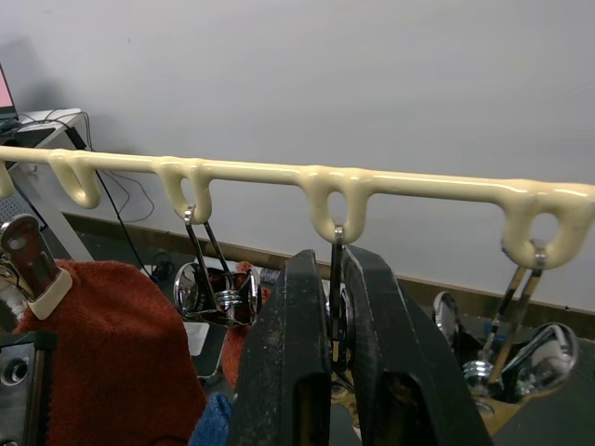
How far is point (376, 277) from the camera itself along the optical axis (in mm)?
80

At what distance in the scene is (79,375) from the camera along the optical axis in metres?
0.164

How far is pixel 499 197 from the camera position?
0.093m

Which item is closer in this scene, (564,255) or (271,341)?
(271,341)

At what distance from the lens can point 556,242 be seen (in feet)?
0.320

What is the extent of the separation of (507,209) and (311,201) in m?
0.052

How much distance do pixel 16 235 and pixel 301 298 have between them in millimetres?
148

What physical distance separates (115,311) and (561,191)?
0.194m

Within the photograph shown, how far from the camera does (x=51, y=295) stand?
0.164 meters

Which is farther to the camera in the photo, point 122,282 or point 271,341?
point 122,282

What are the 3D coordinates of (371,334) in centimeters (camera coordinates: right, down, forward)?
(1.4, 2.1, 6.6)

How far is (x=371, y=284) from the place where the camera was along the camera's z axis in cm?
7.7

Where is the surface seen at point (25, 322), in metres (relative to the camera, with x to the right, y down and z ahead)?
(-0.120, 0.045, 0.160)

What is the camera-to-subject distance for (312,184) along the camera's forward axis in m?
0.106

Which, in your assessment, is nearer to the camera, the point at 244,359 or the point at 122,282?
the point at 244,359

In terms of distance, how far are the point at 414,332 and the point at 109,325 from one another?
0.526 ft

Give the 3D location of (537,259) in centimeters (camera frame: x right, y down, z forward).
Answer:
(6.5, 1.1, 9.8)

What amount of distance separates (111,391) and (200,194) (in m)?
0.120

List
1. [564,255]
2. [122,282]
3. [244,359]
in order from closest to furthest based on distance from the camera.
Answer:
[244,359] → [564,255] → [122,282]

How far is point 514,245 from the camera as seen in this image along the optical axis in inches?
3.88

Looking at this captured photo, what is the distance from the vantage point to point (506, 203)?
0.304 feet

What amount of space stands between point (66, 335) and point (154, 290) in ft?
0.166

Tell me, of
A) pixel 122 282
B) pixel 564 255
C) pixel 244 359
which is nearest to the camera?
pixel 244 359
